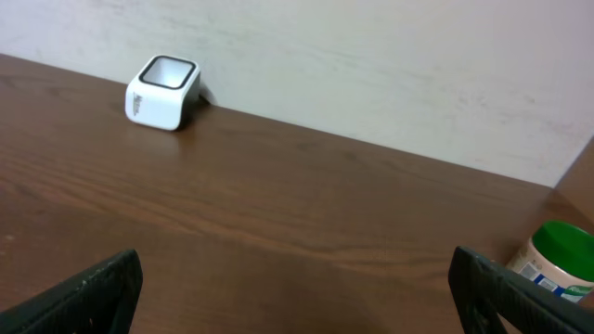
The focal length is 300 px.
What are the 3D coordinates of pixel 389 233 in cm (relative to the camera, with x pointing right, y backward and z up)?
(12.2, -38.6, -8.7)

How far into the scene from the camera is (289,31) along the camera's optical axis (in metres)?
0.529

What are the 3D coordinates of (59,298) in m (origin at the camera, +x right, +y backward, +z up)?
(-0.051, -0.064, -0.029)

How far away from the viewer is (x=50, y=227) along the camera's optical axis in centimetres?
28.7

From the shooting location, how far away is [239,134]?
20.75 inches

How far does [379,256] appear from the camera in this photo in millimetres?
346

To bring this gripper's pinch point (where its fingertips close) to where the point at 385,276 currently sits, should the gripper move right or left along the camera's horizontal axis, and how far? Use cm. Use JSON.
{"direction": "right", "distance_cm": 9.9}

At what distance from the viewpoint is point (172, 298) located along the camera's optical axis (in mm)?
254

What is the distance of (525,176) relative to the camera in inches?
24.24

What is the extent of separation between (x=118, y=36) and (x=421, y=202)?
0.615m

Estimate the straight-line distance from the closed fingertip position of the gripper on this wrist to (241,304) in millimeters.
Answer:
193

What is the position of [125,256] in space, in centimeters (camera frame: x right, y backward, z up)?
(-4.8, -8.4, -2.6)

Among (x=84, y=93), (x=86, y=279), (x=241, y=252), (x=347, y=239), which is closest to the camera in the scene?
(x=86, y=279)

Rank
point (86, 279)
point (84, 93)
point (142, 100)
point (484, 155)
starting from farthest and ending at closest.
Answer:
point (484, 155), point (84, 93), point (142, 100), point (86, 279)

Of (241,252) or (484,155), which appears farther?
(484,155)

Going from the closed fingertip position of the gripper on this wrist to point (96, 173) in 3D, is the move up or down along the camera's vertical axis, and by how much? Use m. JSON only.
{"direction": "up", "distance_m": 0.026}

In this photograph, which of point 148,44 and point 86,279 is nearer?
point 86,279

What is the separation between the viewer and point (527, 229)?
46.3 cm

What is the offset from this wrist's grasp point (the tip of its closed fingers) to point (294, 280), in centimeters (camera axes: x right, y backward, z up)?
(0.1, -20.0, -7.8)

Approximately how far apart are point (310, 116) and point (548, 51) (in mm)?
420

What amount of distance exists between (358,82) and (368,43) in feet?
0.227

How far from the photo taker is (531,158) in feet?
1.954

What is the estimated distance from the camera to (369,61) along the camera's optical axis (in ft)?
1.774

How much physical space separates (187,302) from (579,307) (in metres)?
0.257

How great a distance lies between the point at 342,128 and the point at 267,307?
415mm

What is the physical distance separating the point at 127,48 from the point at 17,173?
33.0 centimetres

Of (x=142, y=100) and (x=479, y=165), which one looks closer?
(x=142, y=100)
